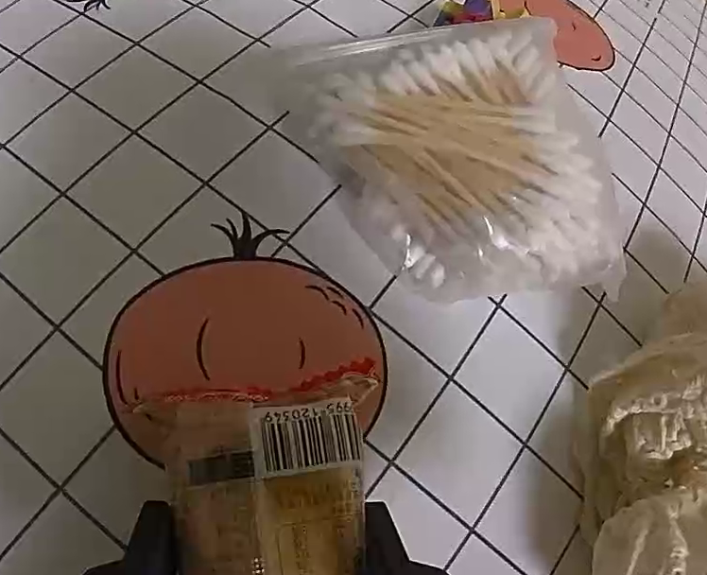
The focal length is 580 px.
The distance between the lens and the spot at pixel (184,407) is eleven centimetres.
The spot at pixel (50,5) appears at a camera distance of eighteen centimetres.
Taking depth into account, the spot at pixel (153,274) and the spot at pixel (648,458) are fourteen centimetres apart.
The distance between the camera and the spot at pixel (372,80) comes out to fifteen centimetres.
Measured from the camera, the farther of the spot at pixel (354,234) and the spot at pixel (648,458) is the spot at pixel (354,234).
